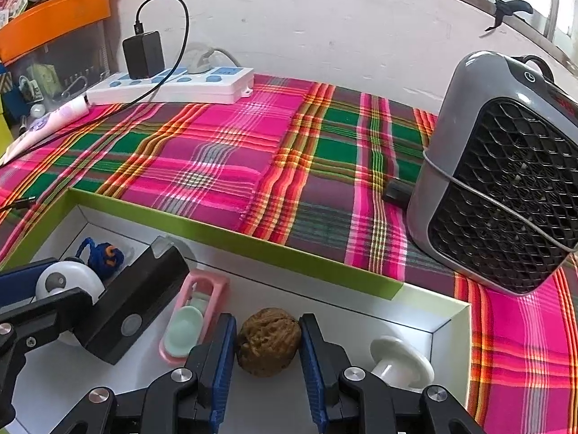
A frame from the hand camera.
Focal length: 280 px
how wide the walnut near 269,337 is (cm)? Roughly is fine. Just the number.
2
At what distance from the camera does the walnut near 269,337 appear (cm)? Roughly is fine. Just the number.
10
